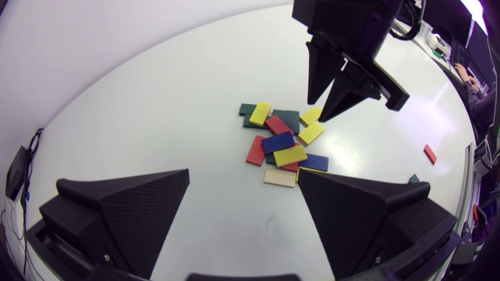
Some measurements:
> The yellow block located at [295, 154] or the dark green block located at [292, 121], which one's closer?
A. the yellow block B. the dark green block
A.
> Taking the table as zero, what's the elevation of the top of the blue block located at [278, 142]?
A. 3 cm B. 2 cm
B.
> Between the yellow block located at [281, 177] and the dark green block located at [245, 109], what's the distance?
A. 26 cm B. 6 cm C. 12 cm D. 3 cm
C.
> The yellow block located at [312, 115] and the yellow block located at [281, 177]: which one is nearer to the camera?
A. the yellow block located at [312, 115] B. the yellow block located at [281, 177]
B.
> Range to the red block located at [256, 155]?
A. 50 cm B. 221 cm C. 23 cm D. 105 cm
C.
